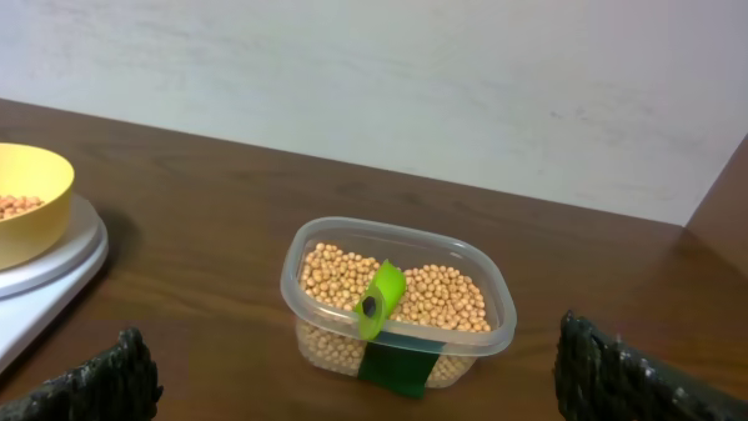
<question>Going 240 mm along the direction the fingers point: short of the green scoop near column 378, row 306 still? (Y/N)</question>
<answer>N</answer>
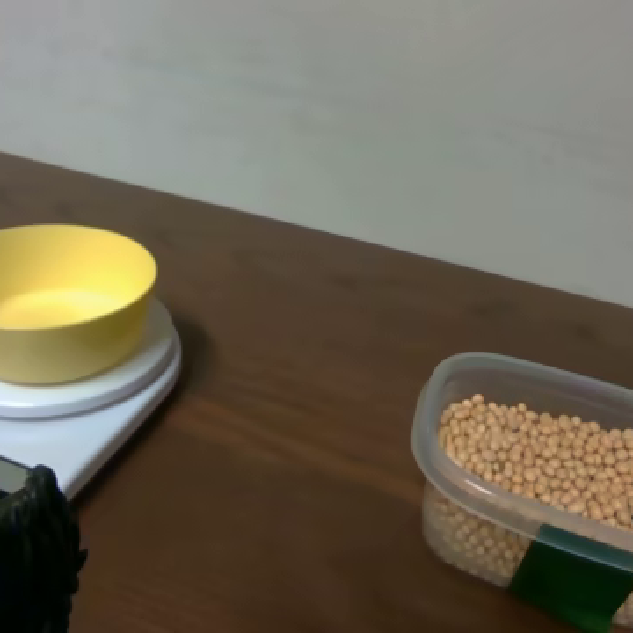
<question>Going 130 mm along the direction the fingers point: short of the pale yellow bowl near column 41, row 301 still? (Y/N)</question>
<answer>Y</answer>
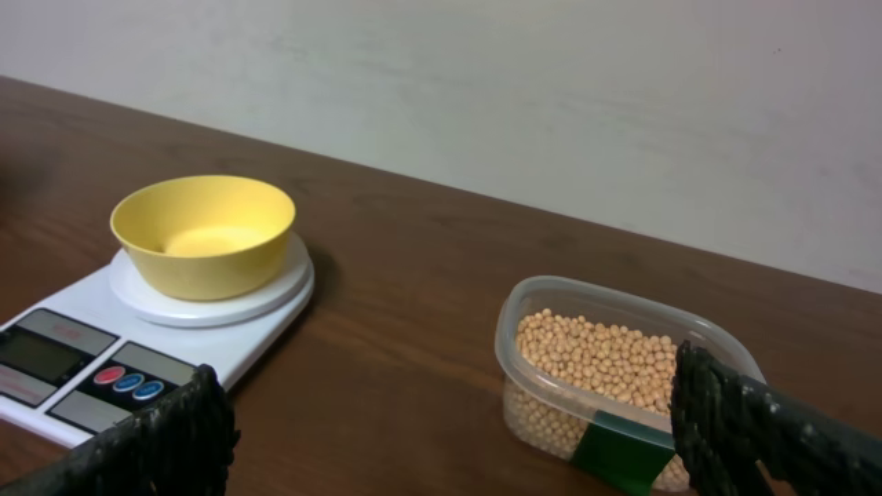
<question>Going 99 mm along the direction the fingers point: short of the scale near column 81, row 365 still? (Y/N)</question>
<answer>Y</answer>
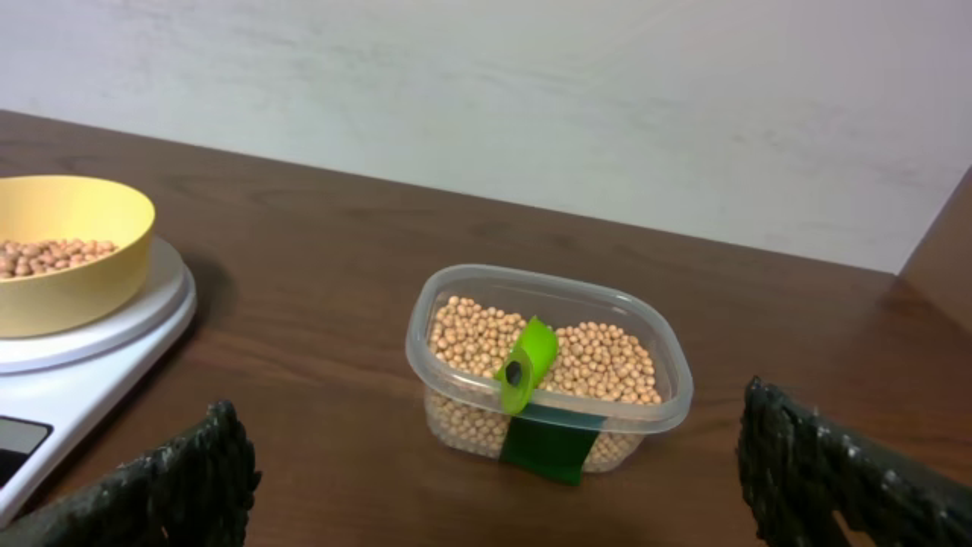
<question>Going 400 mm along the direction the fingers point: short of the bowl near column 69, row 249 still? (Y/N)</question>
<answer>N</answer>
